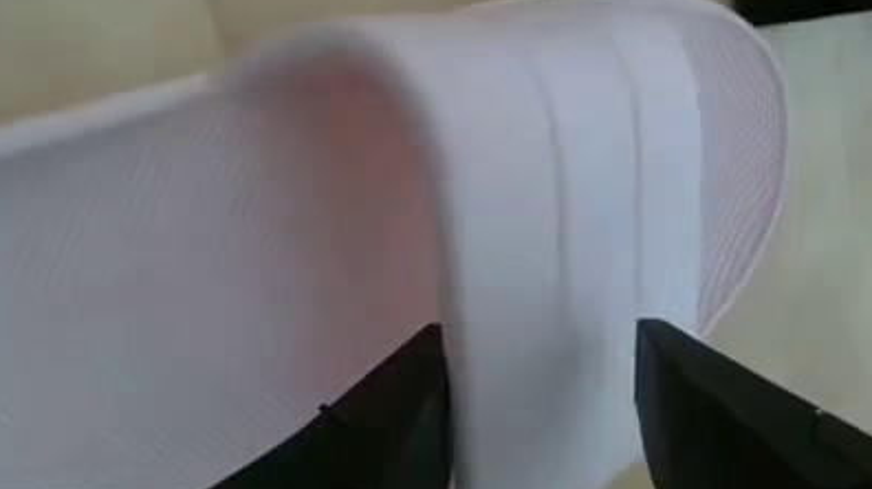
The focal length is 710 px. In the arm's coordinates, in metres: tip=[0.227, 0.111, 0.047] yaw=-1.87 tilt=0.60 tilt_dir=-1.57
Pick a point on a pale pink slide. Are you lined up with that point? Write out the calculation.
Pale pink slide: at (86, 289)
Going straight down, the gripper lands at: (391, 275)
Offset right in the picture ≈ -0.057 m
Offset up in the picture ≈ 0.005 m
Picture right, in the arm's axes = (cos(yaw), sin(yaw)) = (cos(-1.87), sin(-1.87)) = (-0.295, -0.956)
Picture up, in the arm's axes = (-sin(yaw), cos(yaw)) = (0.956, -0.295)
Move = offset right · picture right + offset up · picture up = -0.057 · (-0.295, -0.956) + 0.005 · (0.956, -0.295) = (0.022, 0.053) m
New position = tip + move = (0.227, 0.111) + (0.022, 0.053) = (0.249, 0.164) m
Length of the move = √(0.022² + 0.053²) = 0.057 m
Lined up (within 0.02 m)? 0.057 ≥ 0.02, so no
